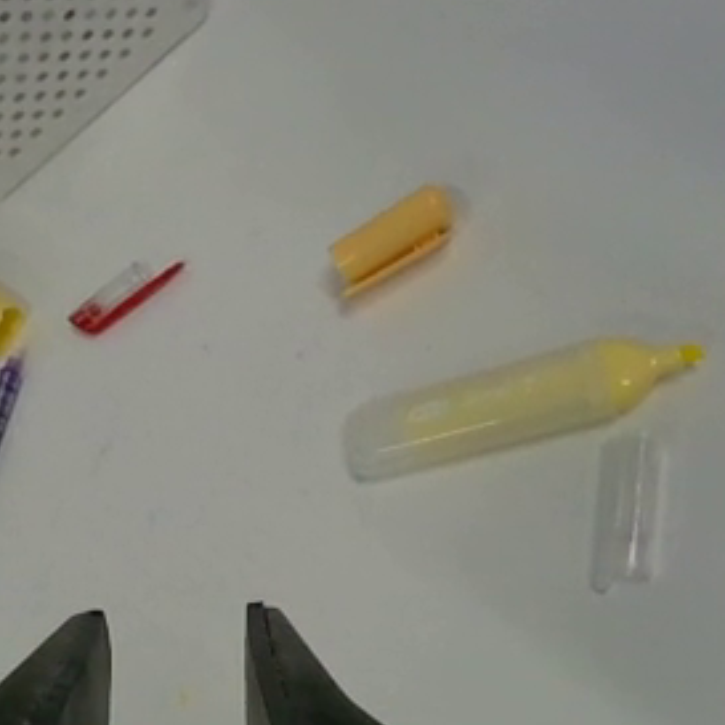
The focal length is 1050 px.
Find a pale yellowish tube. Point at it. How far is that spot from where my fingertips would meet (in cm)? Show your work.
Where the fingertips would meet: at (175, 633), depth ≈ 14.9 cm
Pale yellowish tube: at (569, 389), depth ≈ 29.8 cm
Ahead = object depth − fingertip depth = 29.8 − 14.9 = 14.9 cm
Right of the fingertips ≈ 10.7 cm
Down from the fingertips ≈ -5.0 cm
Straight-line distance = √(ahead² + right² + down²) = √(14.9² + 10.7² + (-5.0)²) = 19.0 cm
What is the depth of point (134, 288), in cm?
39.7
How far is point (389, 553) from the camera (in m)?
0.322
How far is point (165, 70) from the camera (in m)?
0.424
